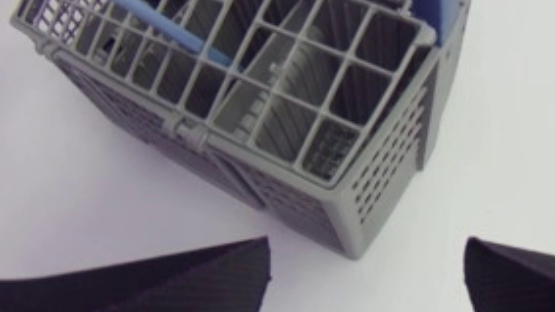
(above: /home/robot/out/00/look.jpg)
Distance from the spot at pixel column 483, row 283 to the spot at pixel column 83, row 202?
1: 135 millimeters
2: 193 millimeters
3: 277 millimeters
3: 277 millimeters
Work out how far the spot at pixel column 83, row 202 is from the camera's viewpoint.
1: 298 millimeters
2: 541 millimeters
1: 298 millimeters
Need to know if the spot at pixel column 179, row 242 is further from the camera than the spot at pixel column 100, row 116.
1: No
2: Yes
1: No
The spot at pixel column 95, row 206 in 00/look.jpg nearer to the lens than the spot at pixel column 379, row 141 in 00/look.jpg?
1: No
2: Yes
1: No
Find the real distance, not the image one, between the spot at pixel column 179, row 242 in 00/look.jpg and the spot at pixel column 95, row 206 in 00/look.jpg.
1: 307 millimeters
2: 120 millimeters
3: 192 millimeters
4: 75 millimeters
4: 75 millimeters
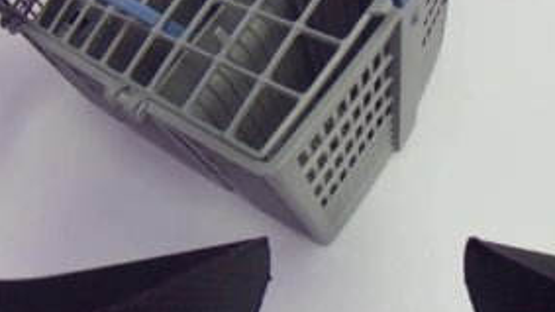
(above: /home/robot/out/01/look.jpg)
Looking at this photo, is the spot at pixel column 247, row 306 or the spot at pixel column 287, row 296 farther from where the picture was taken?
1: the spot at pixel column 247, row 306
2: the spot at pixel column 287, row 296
2: the spot at pixel column 287, row 296
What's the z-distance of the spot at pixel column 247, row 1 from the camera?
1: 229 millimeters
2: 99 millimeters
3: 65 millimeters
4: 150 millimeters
4: 150 millimeters
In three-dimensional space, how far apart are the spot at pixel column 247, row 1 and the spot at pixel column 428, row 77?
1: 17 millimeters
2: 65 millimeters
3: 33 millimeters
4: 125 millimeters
4: 125 millimeters
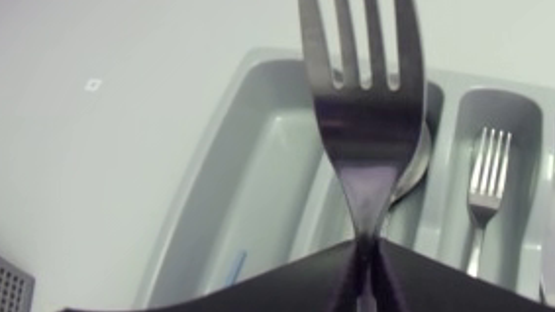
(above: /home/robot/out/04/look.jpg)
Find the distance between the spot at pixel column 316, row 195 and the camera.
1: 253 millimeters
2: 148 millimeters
1: 253 millimeters
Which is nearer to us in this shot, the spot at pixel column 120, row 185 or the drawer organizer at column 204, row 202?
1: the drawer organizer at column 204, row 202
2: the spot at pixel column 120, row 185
1: the drawer organizer at column 204, row 202
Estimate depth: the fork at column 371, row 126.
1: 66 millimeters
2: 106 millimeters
2: 106 millimeters
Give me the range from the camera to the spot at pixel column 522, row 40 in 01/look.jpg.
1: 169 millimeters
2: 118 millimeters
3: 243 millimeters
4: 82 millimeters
3: 243 millimeters
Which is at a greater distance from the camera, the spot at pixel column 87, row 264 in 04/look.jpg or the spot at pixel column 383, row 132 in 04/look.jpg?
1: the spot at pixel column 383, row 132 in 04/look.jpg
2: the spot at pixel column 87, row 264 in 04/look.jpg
2: the spot at pixel column 87, row 264 in 04/look.jpg
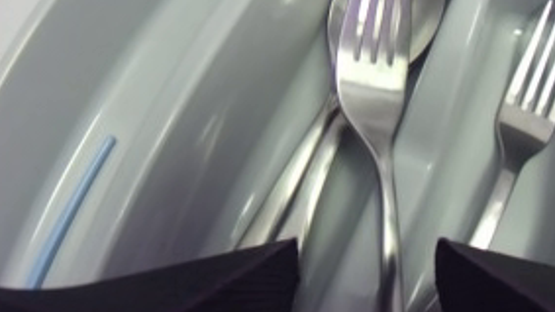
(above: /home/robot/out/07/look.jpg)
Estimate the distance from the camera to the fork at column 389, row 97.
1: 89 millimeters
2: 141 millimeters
2: 141 millimeters
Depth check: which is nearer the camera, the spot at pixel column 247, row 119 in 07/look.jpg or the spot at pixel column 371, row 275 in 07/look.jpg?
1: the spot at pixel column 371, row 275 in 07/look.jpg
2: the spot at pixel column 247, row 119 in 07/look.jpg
1: the spot at pixel column 371, row 275 in 07/look.jpg
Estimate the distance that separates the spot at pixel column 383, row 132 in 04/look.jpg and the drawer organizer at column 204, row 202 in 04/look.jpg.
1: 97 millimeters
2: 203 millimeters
2: 203 millimeters
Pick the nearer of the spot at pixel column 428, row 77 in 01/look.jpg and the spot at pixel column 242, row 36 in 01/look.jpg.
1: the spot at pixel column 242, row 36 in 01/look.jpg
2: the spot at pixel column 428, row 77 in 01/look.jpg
1: the spot at pixel column 242, row 36 in 01/look.jpg
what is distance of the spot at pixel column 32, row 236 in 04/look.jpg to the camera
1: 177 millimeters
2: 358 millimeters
2: 358 millimeters
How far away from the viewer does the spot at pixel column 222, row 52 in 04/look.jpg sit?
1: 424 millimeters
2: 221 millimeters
1: 424 millimeters
